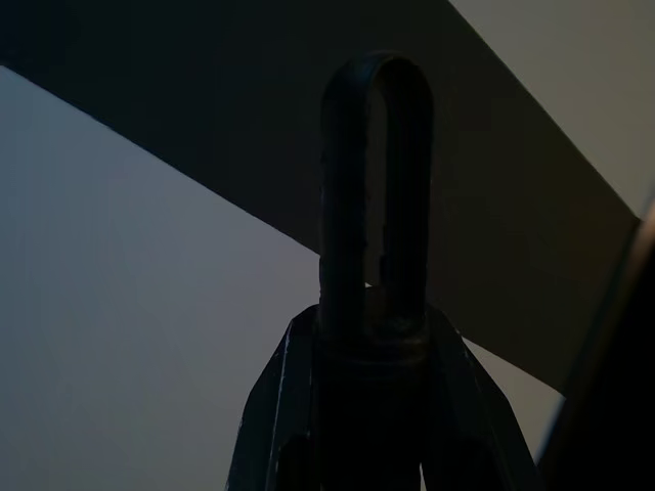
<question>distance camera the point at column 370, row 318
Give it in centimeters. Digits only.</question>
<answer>7.6</answer>
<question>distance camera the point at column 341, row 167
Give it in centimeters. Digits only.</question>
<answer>6.6</answer>
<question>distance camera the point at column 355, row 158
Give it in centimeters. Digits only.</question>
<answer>6.6</answer>
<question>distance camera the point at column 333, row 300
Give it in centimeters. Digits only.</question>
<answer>7.1</answer>
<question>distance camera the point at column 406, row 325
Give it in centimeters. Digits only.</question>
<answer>7.6</answer>
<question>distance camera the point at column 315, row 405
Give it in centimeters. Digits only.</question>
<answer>7.1</answer>
